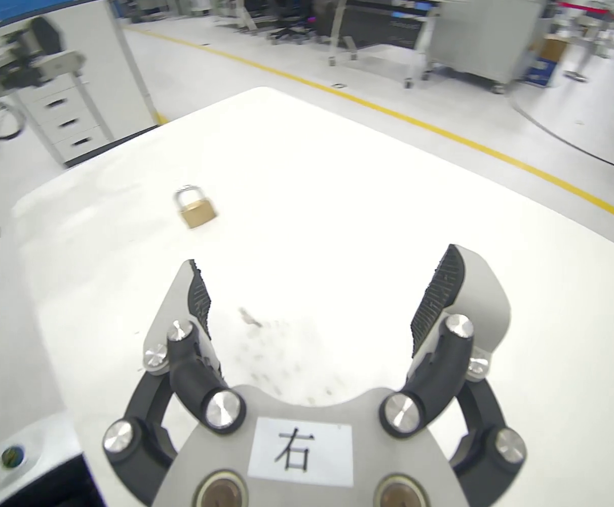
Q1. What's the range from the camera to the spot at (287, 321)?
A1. 10.0in

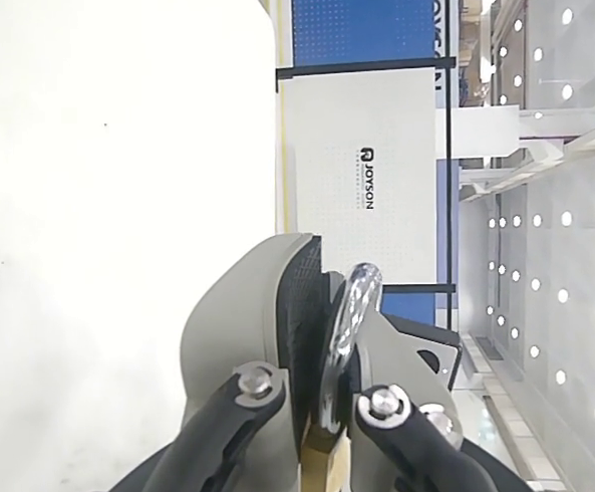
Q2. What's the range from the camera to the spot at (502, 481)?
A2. 3.0in

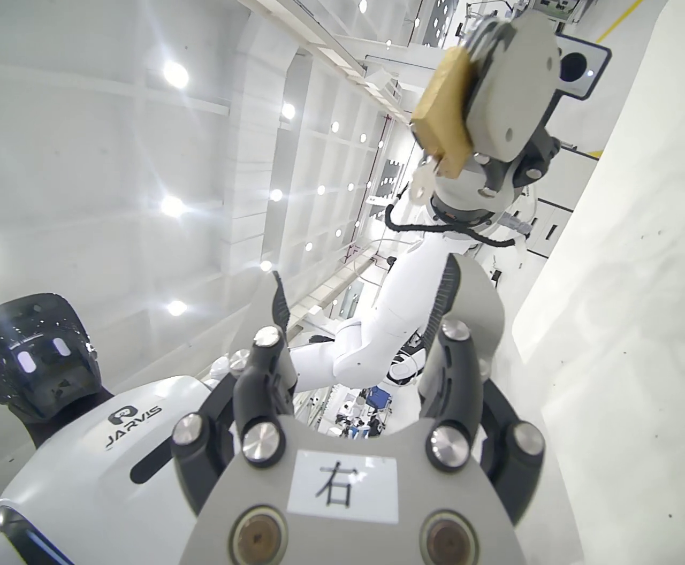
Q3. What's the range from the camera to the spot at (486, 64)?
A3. 3.5in

